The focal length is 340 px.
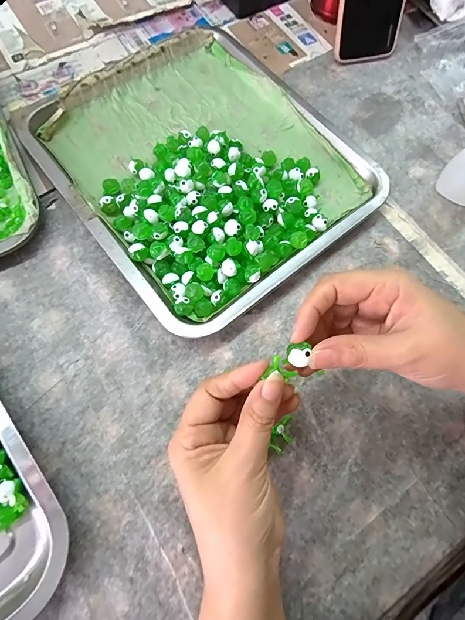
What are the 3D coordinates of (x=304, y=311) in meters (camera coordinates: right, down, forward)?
(0.041, 0.001, 0.188)

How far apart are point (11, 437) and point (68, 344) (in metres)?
0.077

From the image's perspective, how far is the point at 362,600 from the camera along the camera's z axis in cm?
23.4

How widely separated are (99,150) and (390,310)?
0.333 meters

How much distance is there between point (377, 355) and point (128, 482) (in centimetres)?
20.5

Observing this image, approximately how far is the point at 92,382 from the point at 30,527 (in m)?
0.105

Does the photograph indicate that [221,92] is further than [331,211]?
Yes

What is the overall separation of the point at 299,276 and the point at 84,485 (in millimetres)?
242

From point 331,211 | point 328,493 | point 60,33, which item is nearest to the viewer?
point 328,493

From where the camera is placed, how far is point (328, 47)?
0.406 m

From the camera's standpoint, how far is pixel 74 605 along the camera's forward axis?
0.789 ft

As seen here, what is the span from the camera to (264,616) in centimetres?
17.9

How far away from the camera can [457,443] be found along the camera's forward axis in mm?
262

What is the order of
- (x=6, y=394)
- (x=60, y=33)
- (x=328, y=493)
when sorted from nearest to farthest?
(x=328, y=493), (x=6, y=394), (x=60, y=33)

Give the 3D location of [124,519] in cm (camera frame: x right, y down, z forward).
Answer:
(-7.8, 15.2, 25.6)

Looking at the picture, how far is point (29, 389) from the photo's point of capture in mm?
286

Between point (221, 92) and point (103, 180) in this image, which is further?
point (221, 92)

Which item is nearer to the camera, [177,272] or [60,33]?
[177,272]

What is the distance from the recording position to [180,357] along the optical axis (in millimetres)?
292

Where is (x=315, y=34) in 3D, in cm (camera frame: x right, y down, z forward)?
(10.7, -35.3, 41.4)

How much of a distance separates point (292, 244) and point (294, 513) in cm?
21.6

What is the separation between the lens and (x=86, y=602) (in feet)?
0.789

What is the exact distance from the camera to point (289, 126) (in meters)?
0.363
